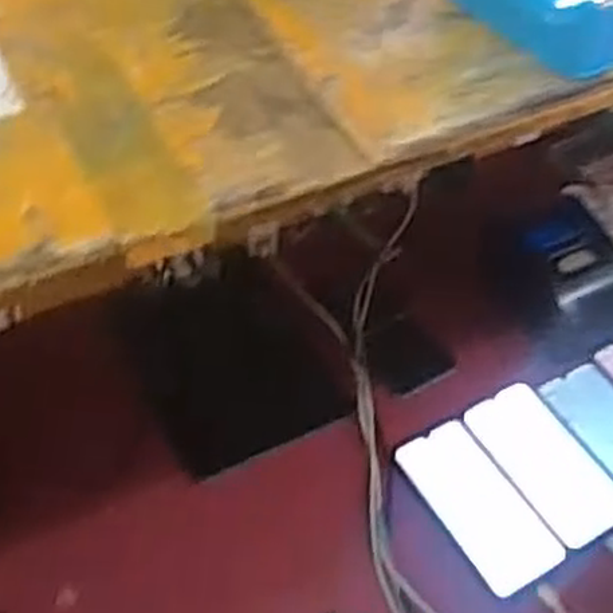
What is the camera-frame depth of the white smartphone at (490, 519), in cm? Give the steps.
Edge pixels: (426, 434), (535, 581)
Real size across the line of sight ≈ 16.0 cm
Size in the image = √((535 - 426)² + (581 - 434)²) = 183 px
Focal length ≈ 990 px
Depth = focal length × real size / size in the image = 990 × 16.0 / 183 = 86.6 cm
